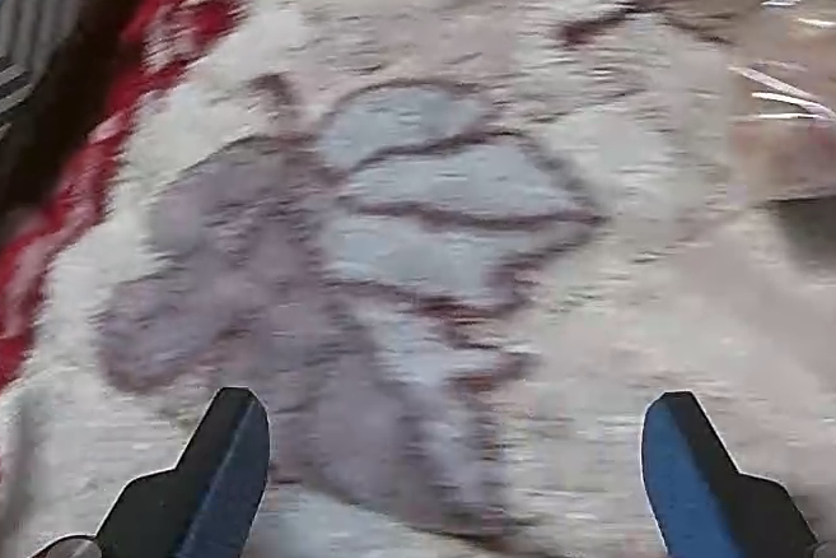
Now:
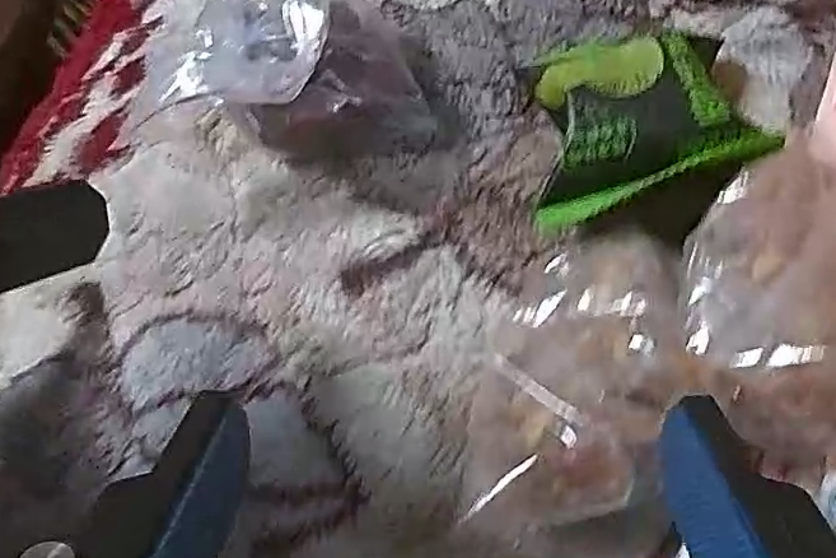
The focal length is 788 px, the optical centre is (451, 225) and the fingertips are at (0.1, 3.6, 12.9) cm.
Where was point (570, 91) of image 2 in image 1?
out of view
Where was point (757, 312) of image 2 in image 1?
out of view
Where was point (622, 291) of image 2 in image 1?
[833, 18]
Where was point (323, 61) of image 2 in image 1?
out of view
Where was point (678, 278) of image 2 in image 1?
out of view
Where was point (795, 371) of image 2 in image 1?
out of view
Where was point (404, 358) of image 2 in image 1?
[628, 98]
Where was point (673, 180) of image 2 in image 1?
out of view
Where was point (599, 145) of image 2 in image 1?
out of view
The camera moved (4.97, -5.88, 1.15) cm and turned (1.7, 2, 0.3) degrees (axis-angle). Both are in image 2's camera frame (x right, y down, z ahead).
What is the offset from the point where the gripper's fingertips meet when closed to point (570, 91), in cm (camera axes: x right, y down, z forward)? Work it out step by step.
Match in image 1: out of view, so can't triangulate
Depth by eye ≈ 18.6 cm
Right of the camera = (x - centre x) × depth / focal length = (570 - 451) × 18.6 / 788 = 2.8 cm
Down from the camera = (y - centre y) × depth / focal length = (91 - 225) × 18.6 / 788 = -3.2 cm
From the fingertips = (right, down, depth) - fingertips = (2.8, -3.2, 18.6) - (0.1, 3.6, 12.9) = (2.7, -6.8, 5.7) cm
Is that point where the fingertips would close? no
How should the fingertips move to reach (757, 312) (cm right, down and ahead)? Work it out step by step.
Match in image 1: out of view, so can't triangulate
Depth by eye ≈ 14.0 cm
Right of the camera ≈ 5.8 cm
Down from the camera ≈ 1.6 cm
From the fingertips = (right, down, depth) - fingertips = (5.8, 1.6, 14.0) - (0.1, 3.6, 12.9) = (5.7, -2.0, 1.1) cm
Is that point where the fingertips would close? no
